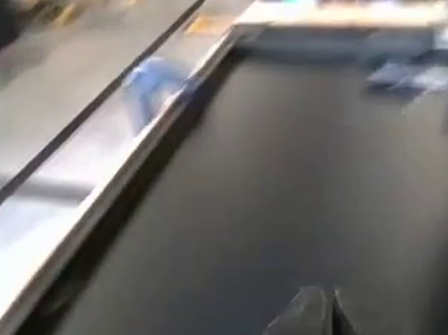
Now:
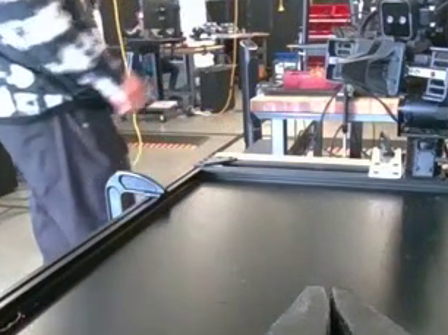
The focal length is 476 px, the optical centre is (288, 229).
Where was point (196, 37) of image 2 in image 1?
out of view
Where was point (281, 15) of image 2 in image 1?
out of view
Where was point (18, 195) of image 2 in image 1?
[31, 39]
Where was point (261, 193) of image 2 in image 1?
[310, 78]
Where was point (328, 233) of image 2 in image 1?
[399, 143]
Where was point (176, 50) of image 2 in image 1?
out of view
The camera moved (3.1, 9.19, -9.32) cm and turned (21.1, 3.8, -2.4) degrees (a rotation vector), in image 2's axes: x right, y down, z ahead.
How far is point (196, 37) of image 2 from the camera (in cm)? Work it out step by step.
In image 1: out of view, so can't triangulate
Estimated depth ~ 478.2 cm
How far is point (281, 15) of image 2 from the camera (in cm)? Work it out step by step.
In image 1: out of view, so can't triangulate
Estimated depth ~ 449.8 cm
